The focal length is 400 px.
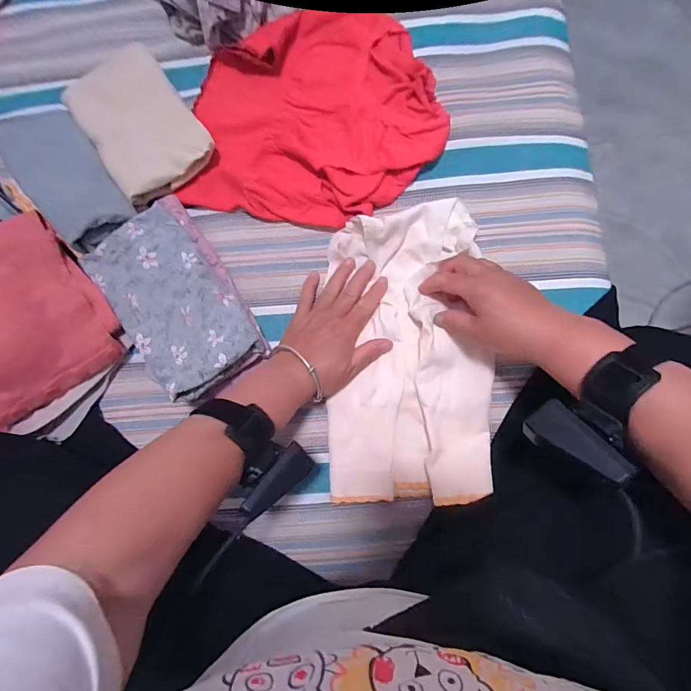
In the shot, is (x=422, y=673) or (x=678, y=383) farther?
(x=678, y=383)

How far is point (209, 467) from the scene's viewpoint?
0.926 ft

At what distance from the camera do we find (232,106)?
48.3cm

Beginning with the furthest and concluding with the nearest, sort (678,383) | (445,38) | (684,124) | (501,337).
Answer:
(684,124) > (445,38) > (501,337) > (678,383)

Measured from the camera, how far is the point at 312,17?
19.73 inches

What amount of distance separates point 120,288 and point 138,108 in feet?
0.699

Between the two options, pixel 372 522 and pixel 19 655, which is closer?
pixel 19 655

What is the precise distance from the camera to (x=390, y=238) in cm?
43.1

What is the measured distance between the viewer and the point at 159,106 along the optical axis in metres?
0.462

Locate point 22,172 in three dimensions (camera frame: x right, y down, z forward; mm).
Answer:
(-348, -186, 434)

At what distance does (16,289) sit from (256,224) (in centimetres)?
24.8

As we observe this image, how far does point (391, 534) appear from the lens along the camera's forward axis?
16.94 inches

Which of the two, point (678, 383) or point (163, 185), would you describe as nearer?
point (678, 383)

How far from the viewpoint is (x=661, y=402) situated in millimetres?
250

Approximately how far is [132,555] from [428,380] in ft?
0.940

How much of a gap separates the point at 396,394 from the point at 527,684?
259 millimetres

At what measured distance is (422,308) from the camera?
1.373ft

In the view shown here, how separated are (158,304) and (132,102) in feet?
0.814

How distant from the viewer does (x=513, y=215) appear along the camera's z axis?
46.1 centimetres

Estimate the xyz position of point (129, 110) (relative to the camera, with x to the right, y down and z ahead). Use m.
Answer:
(-0.247, -0.268, 0.459)

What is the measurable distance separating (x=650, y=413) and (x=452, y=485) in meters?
0.191

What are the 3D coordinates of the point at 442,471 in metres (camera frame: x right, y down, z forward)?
(0.096, 0.125, 0.399)

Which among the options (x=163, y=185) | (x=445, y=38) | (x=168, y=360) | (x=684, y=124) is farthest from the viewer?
(x=684, y=124)
